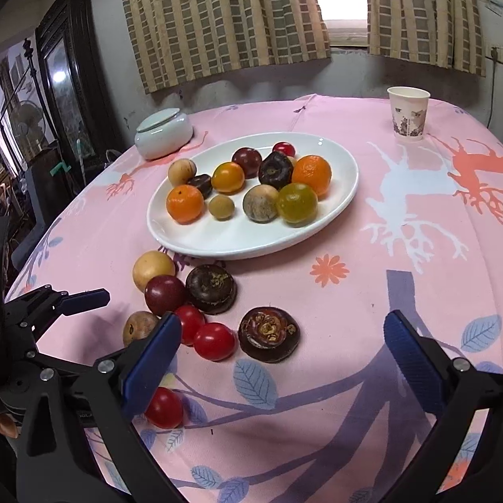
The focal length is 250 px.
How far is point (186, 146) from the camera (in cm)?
47.9
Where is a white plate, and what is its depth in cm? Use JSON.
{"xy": [237, 238], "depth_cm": 24.7}
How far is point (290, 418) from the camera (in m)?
0.133
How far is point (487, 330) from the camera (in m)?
0.136
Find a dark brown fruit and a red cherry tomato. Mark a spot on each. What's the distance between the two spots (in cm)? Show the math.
Dark brown fruit: pixel (268, 332), depth ≈ 16.1 cm
Red cherry tomato: pixel (163, 413), depth ≈ 12.0 cm
Difference across the image ≈ 8.6 cm
Depth difference = 16.1 - 12.0 = 4.1 cm
Total distance = √(difference across the image² + depth difference²) = √(8.6² + 4.1²) = 9.5 cm
